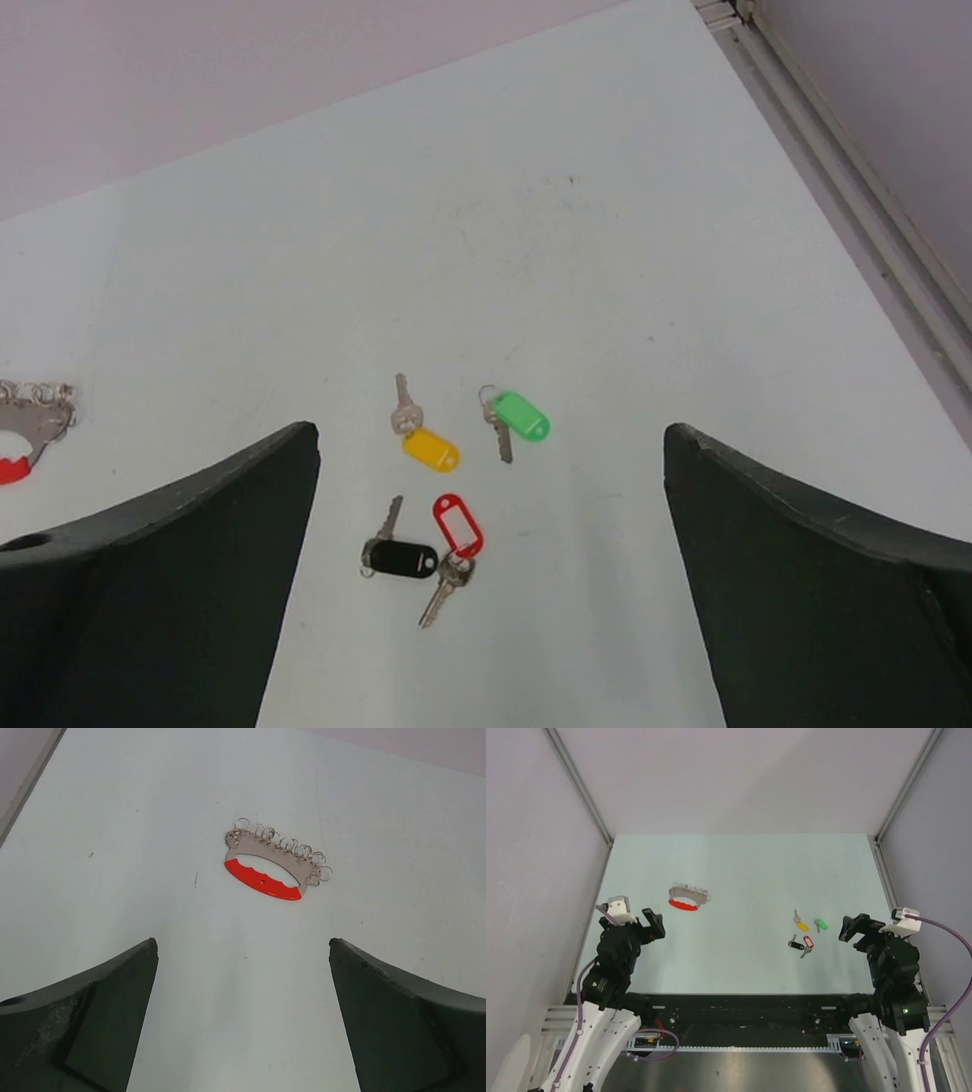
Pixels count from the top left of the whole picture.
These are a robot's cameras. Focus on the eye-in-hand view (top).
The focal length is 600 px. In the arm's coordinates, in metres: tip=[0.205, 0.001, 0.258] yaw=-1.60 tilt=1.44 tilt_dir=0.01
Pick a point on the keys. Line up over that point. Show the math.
Keys: at (430, 449)
Spot straight below the gripper: (605, 603)
Error right in the picture ~ -0.115 m
Error up in the picture ~ 0.110 m
Picture right, in the arm's axes = (cos(yaw), sin(yaw)) = (cos(-1.60), sin(-1.60)) = (-0.029, -1.000)
Picture up, in the arm's axes = (-sin(yaw), cos(yaw)) = (1.000, -0.029)
Move = error right * picture right + error up * picture up = -0.115 * (-0.029, -1.000) + 0.110 * (1.000, -0.029) = (0.113, 0.112) m
Goal = tip + move = (0.205, 0.001) + (0.113, 0.112) = (0.318, 0.113) m
Length of the move = sqrt(0.113**2 + 0.112**2) = 0.159 m
Lined up to begin with (within 0.02 m)? 0.159 >= 0.02, so no
